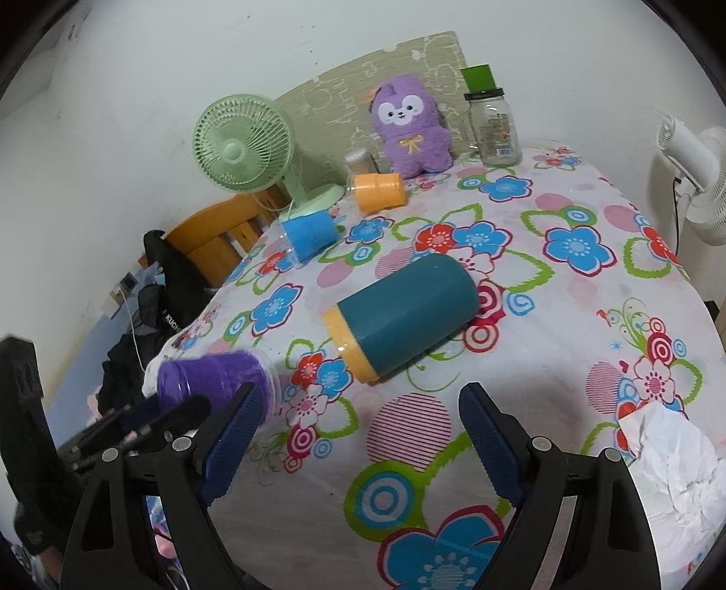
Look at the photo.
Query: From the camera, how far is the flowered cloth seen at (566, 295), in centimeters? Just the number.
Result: 18.7
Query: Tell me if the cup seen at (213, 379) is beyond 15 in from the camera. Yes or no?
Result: no
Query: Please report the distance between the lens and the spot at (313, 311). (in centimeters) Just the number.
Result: 32.1
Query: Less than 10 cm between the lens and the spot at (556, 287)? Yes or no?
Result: no
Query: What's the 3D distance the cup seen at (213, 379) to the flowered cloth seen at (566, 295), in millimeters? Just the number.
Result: 280
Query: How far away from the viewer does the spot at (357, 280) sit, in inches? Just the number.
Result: 12.9
